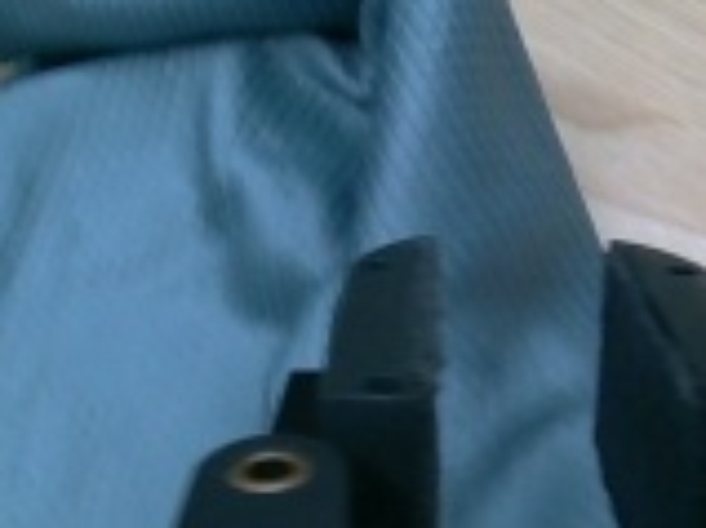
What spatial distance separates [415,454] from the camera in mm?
75

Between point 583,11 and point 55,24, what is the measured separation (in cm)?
11.6

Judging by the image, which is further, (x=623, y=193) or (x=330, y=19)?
(x=330, y=19)

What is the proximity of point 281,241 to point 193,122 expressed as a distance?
0.042 meters

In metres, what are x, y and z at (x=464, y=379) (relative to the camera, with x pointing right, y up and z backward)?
(0.016, -0.017, -0.139)

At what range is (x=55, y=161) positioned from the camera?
8.28 inches

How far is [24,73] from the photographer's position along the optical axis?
0.749ft

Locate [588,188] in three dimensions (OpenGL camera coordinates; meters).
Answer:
(0.046, 0.015, -0.186)

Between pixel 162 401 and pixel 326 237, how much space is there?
0.139ft

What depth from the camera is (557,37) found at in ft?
0.694

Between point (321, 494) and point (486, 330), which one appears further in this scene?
point (486, 330)

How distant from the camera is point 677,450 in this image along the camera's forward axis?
0.077 meters

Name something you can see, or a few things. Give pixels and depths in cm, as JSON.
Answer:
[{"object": "cloth", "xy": [210, 206], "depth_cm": 19.7}]

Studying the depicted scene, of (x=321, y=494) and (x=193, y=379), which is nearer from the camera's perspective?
(x=321, y=494)

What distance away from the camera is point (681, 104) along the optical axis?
19.5cm

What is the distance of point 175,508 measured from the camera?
0.163 meters

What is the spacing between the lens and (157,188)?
0.664 feet

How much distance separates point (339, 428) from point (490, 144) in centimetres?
9.9
